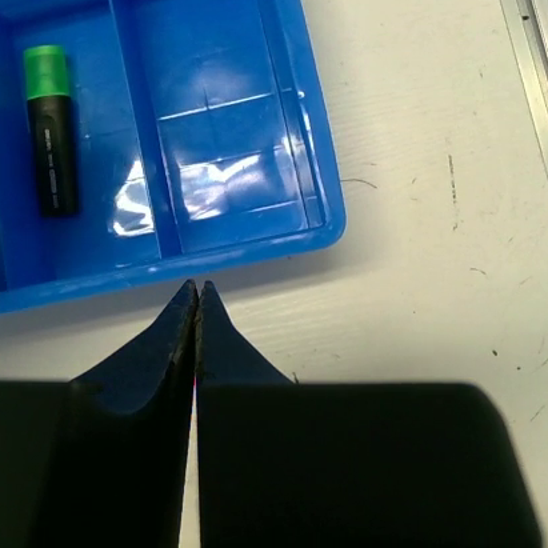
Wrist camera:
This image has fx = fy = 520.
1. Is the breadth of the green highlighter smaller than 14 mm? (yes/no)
No
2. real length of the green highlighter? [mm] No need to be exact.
106
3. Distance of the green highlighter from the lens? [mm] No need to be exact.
318
